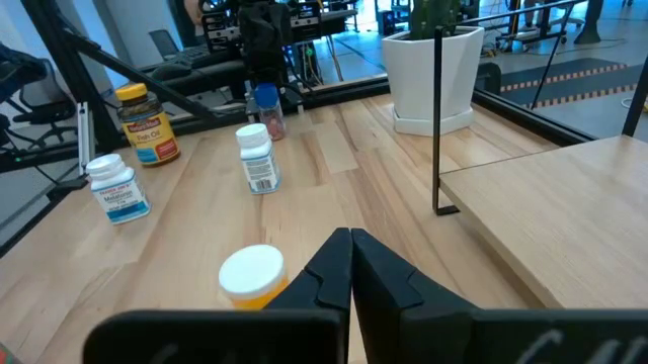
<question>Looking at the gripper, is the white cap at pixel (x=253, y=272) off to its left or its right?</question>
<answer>Left.</answer>
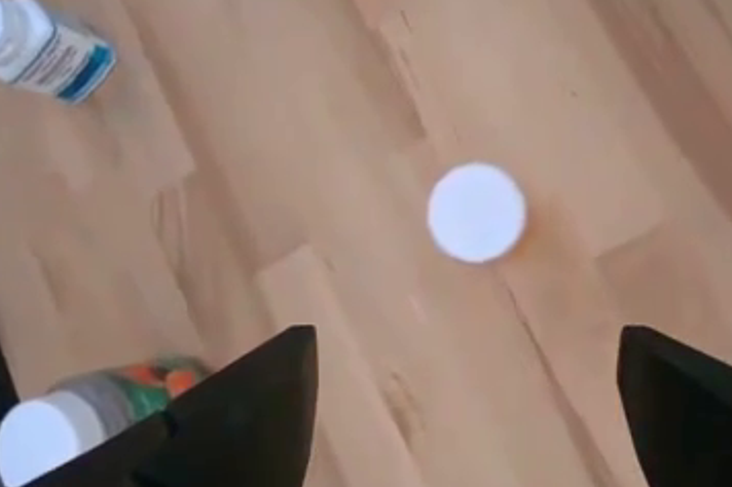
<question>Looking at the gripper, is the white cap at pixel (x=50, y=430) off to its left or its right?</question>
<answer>Left.</answer>
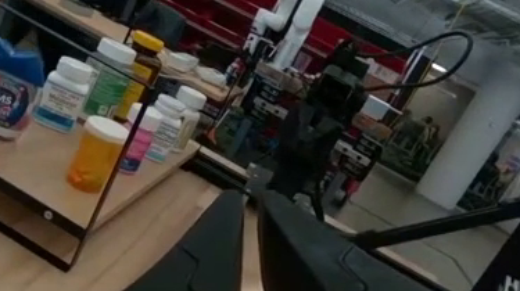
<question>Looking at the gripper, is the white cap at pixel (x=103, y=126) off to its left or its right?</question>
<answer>Left.</answer>
